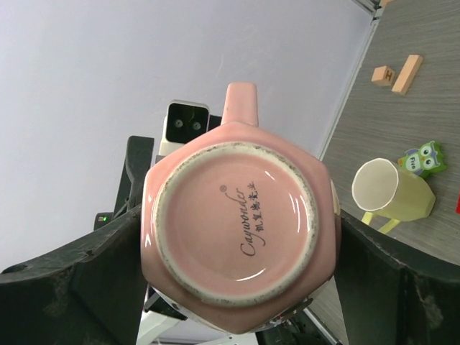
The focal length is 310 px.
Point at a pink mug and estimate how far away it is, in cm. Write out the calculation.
Pixel: (241, 217)
Endpoints: (168, 301), (307, 153)
Span in pixels = sqrt((307 - 168)**2 + (301 - 153)**2) = 203 px
Physical span ~ 6.3 cm
Distance = focal length * physical span / span in pixels = 310 * 6.3 / 203 = 9.6 cm
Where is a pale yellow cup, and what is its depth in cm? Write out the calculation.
Pixel: (393, 195)
Endpoints: (357, 205), (422, 179)
Span in pixels = sqrt((422 - 357)**2 + (205 - 179)**2) = 70 px
Physical span ~ 10.1 cm
Distance = focal length * physical span / span in pixels = 310 * 10.1 / 70 = 44.7 cm
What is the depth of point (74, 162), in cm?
63.6
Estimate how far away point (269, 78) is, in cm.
75.0
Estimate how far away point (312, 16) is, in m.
0.75
